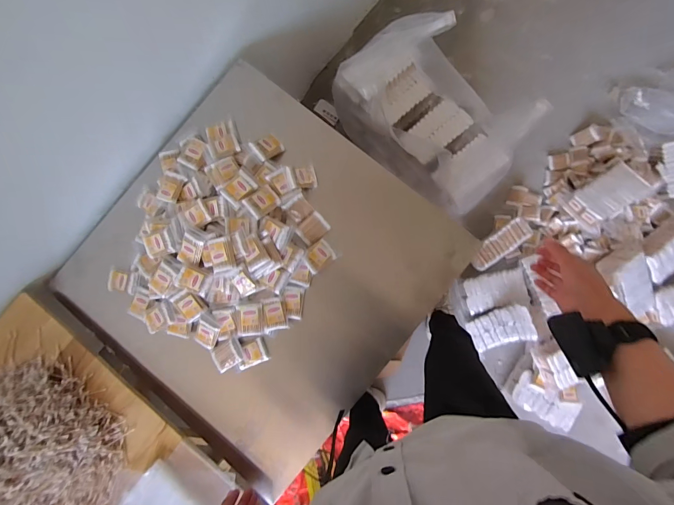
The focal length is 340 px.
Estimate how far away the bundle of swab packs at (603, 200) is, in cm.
112.1
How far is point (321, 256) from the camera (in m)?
0.795
